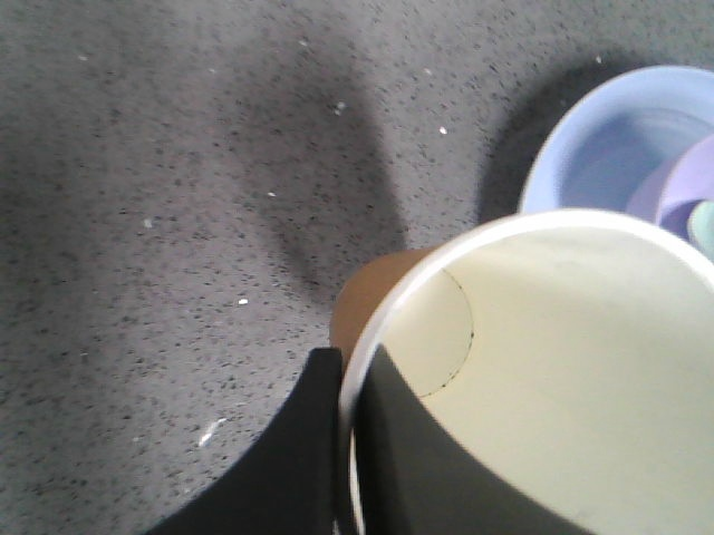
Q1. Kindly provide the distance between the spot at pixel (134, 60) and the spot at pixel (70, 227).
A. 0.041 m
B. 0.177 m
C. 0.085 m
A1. C

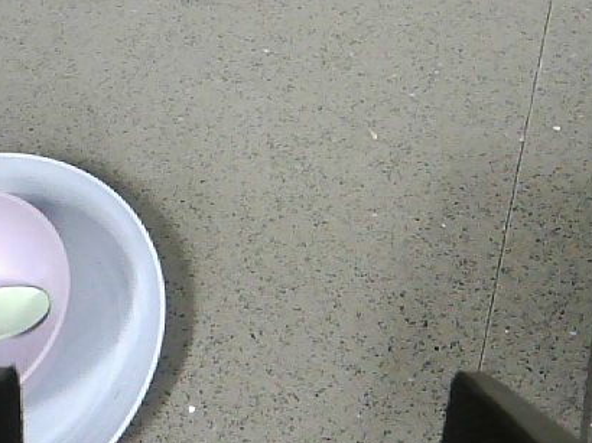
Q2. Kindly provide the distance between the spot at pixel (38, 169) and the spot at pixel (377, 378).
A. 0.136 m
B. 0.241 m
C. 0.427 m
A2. B

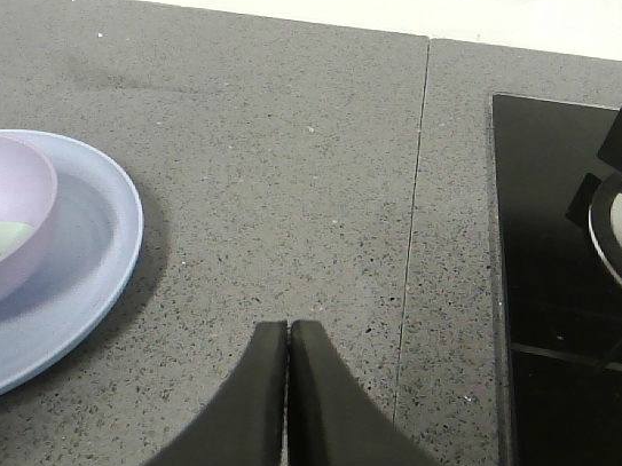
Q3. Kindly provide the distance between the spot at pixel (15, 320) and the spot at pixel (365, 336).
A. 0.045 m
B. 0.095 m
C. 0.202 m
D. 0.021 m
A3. C

